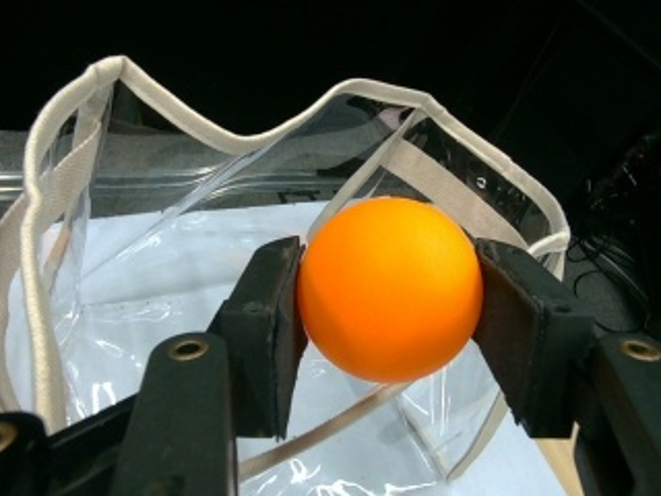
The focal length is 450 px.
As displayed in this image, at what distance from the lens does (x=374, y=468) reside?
1.060 ft

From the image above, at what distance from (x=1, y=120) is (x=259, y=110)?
23.55 inches

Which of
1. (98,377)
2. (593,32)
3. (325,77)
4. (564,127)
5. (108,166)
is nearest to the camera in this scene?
(108,166)

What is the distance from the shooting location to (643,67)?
888 millimetres

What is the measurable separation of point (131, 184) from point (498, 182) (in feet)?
0.781

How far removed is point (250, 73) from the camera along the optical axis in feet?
3.646

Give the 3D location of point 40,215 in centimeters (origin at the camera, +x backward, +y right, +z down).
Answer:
(-12.3, -7.7, -0.9)

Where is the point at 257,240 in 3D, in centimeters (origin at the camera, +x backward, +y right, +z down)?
(-42.1, -6.7, -0.7)

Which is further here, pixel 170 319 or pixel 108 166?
pixel 170 319

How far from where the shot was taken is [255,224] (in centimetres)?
43.3

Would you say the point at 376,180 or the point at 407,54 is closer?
the point at 376,180

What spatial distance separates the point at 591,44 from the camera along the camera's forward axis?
3.612ft

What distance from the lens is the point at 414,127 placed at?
0.316m

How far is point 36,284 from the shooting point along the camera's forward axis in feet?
0.354

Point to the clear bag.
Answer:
[172,311]

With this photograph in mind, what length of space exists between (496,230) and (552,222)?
0.183 feet

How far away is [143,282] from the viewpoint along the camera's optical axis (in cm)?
36.1

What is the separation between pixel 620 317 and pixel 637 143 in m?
0.601
